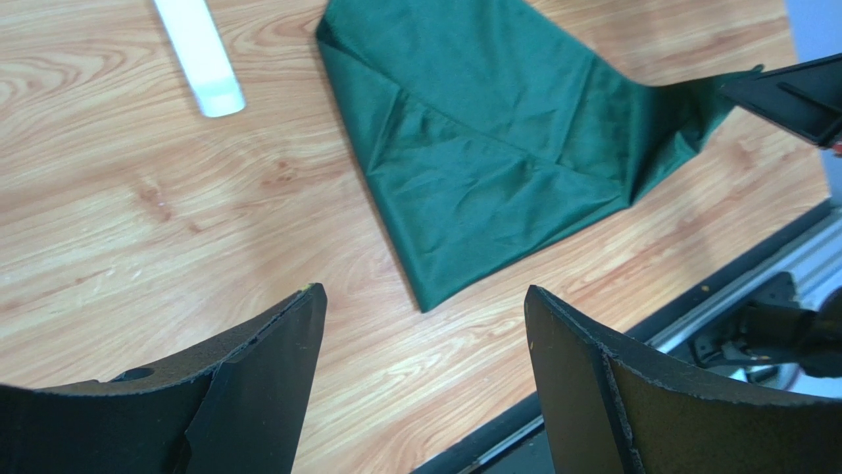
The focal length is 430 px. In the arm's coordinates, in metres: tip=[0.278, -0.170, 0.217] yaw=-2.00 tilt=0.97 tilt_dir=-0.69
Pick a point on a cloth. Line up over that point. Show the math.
Cloth: pixel (513, 142)
Spot straight below the gripper: (333, 275)
Offset right in the image ≈ 0.165 m
Offset up in the image ≈ 0.125 m
Image right, in the arm's axes = (cos(yaw), sin(yaw)) = (cos(-2.00), sin(-2.00)) = (-0.416, -0.909)
Image up, in the arm's axes = (-sin(yaw), cos(yaw)) = (0.909, -0.416)
Move = offset right × image right + offset up × image up = 0.165 × (-0.416, -0.909) + 0.125 × (0.909, -0.416) = (0.045, -0.202) m
New position = tip + move = (0.278, -0.170) + (0.045, -0.202) = (0.323, -0.372) m
Length of the move = √(0.045² + (-0.202)²) = 0.207 m
Lined up before the move (within 0.02 m)? 0.207 ≥ 0.02, so no
